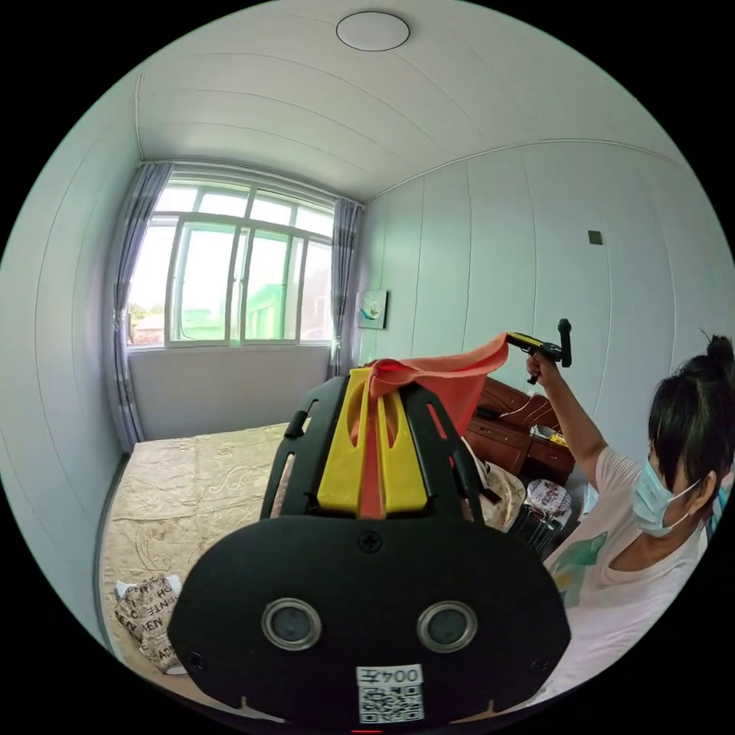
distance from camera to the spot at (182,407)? 198.2 centimetres
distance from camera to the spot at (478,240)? 170.3 centimetres
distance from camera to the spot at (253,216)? 214.5 centimetres
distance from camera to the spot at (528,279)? 142.0 centimetres
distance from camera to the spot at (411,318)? 246.7 centimetres
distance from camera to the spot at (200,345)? 209.0 centimetres
